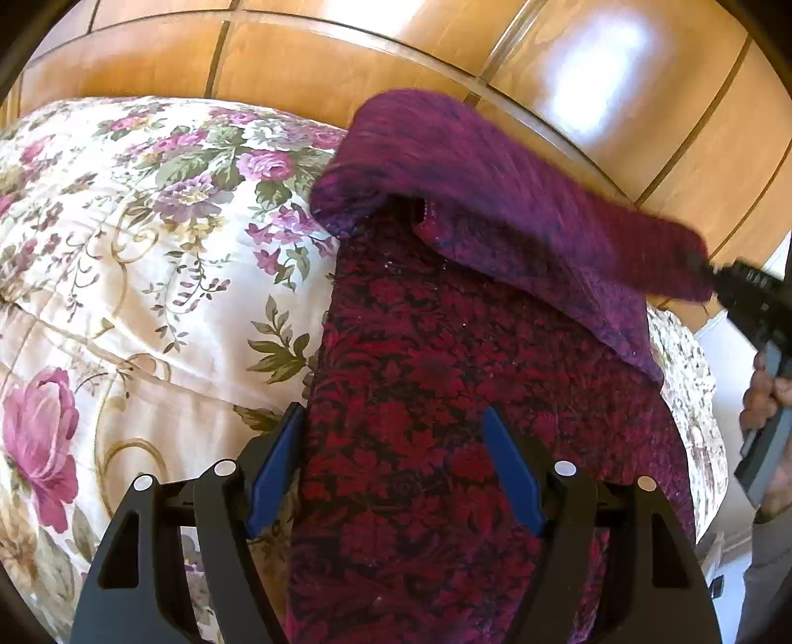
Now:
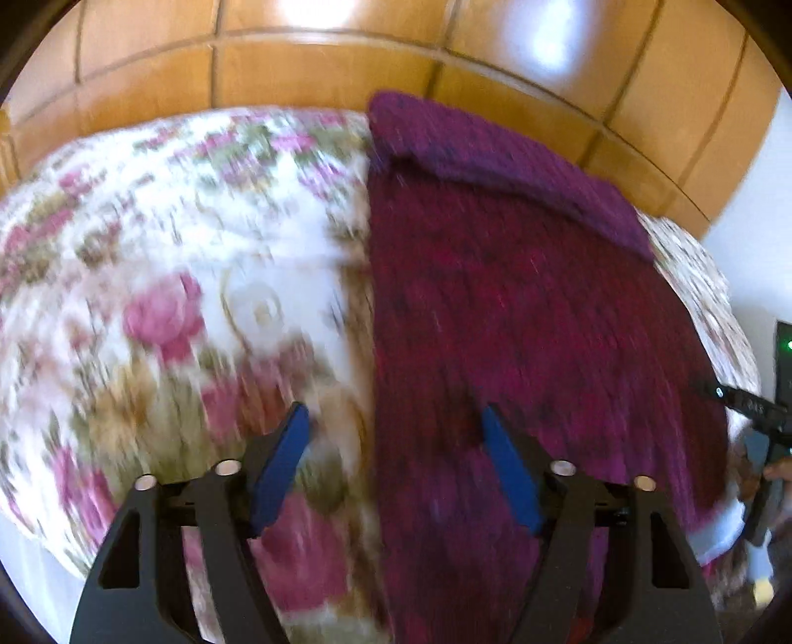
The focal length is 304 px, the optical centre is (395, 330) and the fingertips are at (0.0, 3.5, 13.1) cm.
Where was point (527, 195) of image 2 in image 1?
[549, 301]
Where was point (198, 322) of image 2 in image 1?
[69, 467]
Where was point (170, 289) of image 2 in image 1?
[46, 393]
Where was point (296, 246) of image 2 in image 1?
[201, 360]
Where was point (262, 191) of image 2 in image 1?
[195, 239]
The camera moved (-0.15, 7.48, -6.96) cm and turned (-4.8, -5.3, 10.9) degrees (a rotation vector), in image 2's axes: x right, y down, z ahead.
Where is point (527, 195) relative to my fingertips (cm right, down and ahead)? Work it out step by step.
In image 1: (549, 301)
Lens distortion: too large to triangulate
Estimated depth ≈ 26.5 cm
Right of the camera ≈ 13.4 cm
Down from the camera ≈ -13.6 cm
Offset = (right, down, depth) - fingertips = (13.4, -13.6, 26.5) - (0.0, 3.5, 13.1) = (13.4, -17.1, 13.4) cm
Is that point where the fingertips would close? no
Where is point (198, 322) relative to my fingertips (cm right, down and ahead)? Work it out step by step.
In image 1: (69, 467)
Lens distortion: too large to triangulate
Estimated depth ≈ 13.9 cm
Right of the camera ≈ -10.6 cm
Down from the camera ≈ -0.5 cm
Offset = (right, down, depth) - fingertips = (-10.6, -0.5, 13.9) - (0.0, 3.5, 13.1) = (-10.6, -4.0, 0.8) cm
Is that point where the fingertips would close? no
